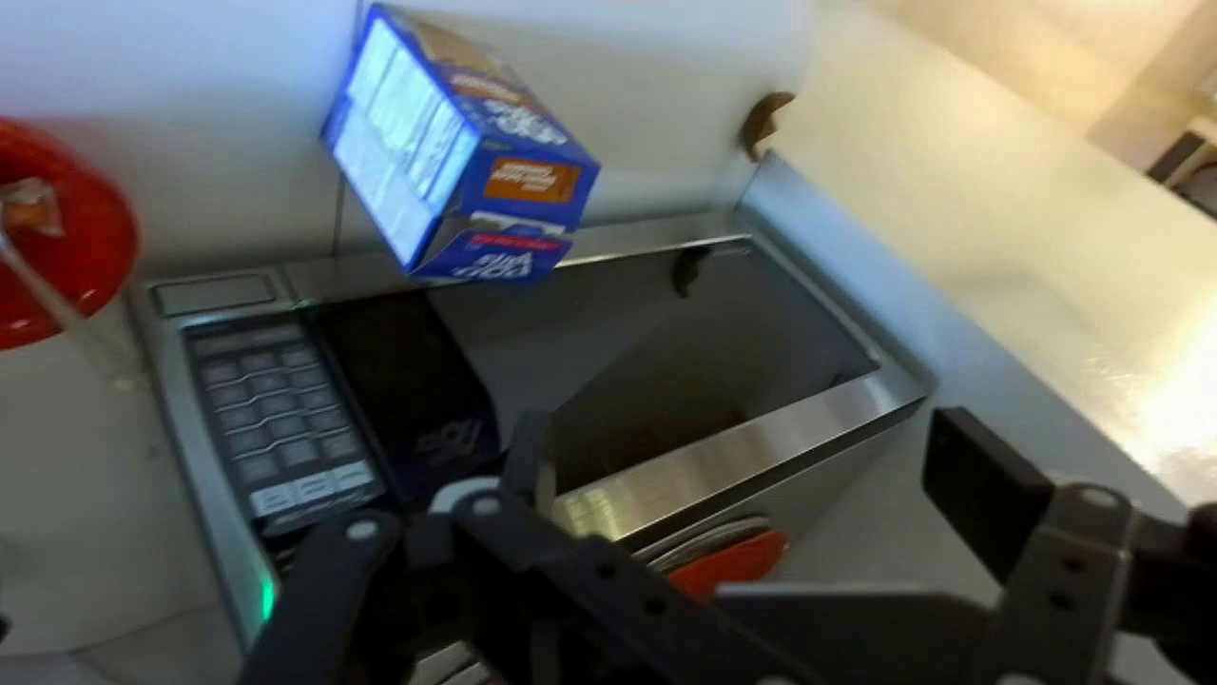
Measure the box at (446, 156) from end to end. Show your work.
Actual size: about 16.9 cm
Edges: (331, 112), (582, 209)
Apparent size = sqrt((582 - 331)^2 + (209 - 112)^2) = 269 px
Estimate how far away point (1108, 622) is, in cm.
8.1
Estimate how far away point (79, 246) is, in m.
0.402
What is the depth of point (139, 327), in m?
0.437
